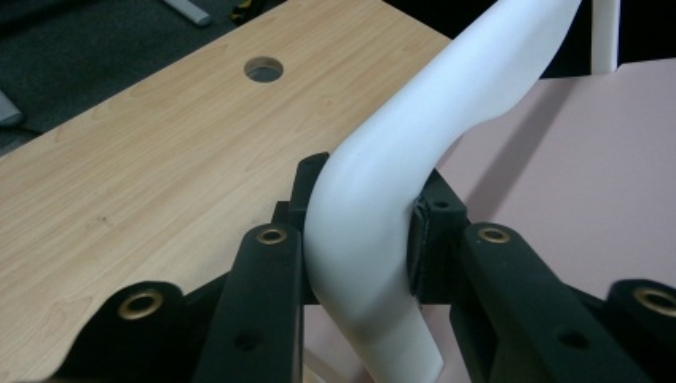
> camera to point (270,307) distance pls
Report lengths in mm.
Approx. 59 mm.
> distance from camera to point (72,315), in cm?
Approx. 27.4 cm.
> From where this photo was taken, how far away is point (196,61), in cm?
Approx. 43.9 cm.
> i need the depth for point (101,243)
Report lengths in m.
Approx. 0.307 m.
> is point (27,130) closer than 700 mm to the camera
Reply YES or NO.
NO.
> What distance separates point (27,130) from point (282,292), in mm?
Approx. 1476 mm.
